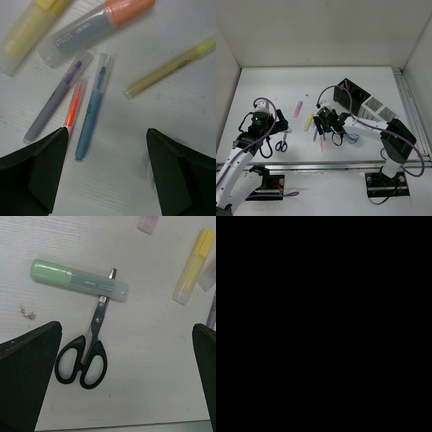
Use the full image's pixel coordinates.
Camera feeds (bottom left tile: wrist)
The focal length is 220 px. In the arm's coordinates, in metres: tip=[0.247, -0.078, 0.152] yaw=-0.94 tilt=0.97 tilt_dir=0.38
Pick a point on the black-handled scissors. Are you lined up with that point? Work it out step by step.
Black-handled scissors: pixel (88, 345)
Spot straight below the gripper: (93, 318)
Offset right in the picture ≈ -0.005 m
Offset up in the picture ≈ -0.035 m
Picture right, in the arm's axes = (cos(yaw), sin(yaw)) = (cos(-0.94), sin(-0.94)) = (0.590, -0.808)
Picture up, in the arm's axes = (-sin(yaw), cos(yaw)) = (0.808, 0.590)
Move = offset right × picture right + offset up × picture up = -0.005 × (0.590, -0.808) + (-0.035) × (0.808, 0.590) = (-0.031, -0.017) m
Goal = tip + move = (0.247, -0.078) + (-0.031, -0.017) = (0.216, -0.095) m
Distance to move = √((-0.031)² + (-0.017)²) = 0.035 m
Lined up (within 0.02 m)? 0.035 ≥ 0.02, so no
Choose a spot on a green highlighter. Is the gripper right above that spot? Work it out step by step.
Green highlighter: pixel (78, 280)
Spot straight below the gripper: (93, 318)
Offset right in the picture ≈ -0.020 m
Offset up in the picture ≈ 0.046 m
Picture right, in the arm's axes = (cos(yaw), sin(yaw)) = (cos(-0.94), sin(-0.94)) = (0.590, -0.808)
Picture up, in the arm's axes = (-sin(yaw), cos(yaw)) = (0.808, 0.590)
Move = offset right × picture right + offset up × picture up = -0.020 × (0.590, -0.808) + 0.046 × (0.808, 0.590) = (0.025, 0.043) m
Goal = tip + move = (0.247, -0.078) + (0.025, 0.043) = (0.272, -0.035) m
Distance to move = √(0.025² + 0.043²) = 0.050 m
Lined up (within 0.02 m)? 0.050 ≥ 0.02, so no
